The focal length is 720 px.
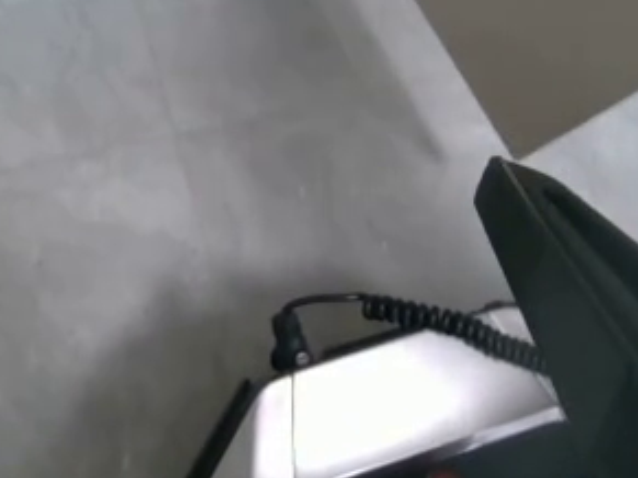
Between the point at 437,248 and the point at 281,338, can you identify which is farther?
the point at 437,248

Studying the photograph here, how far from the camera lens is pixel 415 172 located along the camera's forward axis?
0.898m

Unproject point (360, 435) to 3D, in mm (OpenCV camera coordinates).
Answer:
(29, 148, 565)

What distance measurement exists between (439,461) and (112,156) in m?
0.453

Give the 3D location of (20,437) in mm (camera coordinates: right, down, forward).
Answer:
(-306, 207, 702)

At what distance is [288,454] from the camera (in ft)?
1.787

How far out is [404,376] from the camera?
0.584 metres

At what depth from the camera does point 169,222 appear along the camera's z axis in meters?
0.784

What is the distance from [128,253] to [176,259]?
5.4cm

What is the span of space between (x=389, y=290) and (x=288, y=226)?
0.138 meters

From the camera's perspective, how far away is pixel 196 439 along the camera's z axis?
0.759 metres

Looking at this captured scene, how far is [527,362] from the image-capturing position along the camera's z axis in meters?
0.601

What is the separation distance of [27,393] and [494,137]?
0.624m

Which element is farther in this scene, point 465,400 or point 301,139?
point 301,139

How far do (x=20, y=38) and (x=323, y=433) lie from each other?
547 millimetres

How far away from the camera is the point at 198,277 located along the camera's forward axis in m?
0.788

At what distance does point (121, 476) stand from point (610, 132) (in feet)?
2.418

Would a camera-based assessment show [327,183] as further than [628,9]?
Yes

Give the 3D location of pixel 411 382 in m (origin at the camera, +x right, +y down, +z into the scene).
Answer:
(0.068, 0.110, 0.584)

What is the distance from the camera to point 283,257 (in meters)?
0.825

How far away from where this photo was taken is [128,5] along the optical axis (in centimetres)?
80.7
